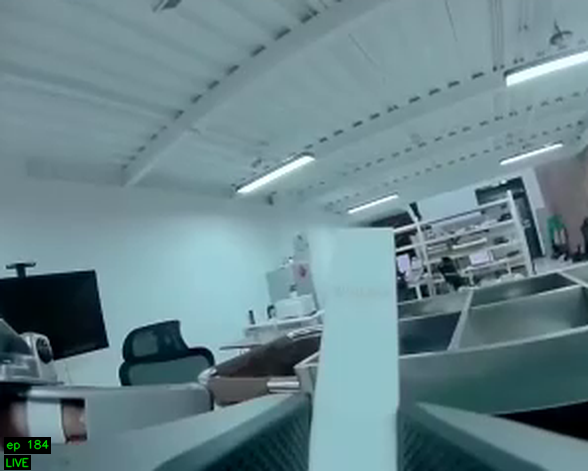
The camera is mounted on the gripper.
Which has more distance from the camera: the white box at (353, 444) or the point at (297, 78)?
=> The point at (297, 78).
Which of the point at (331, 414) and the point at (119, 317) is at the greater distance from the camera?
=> The point at (119, 317).
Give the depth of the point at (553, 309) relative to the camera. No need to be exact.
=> 36 cm.
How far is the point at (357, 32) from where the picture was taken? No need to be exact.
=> 193 cm.
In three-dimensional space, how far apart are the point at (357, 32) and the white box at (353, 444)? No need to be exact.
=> 247 cm.
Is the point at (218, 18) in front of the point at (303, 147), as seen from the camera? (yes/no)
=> Yes.
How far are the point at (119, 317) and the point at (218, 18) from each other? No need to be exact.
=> 287 cm.
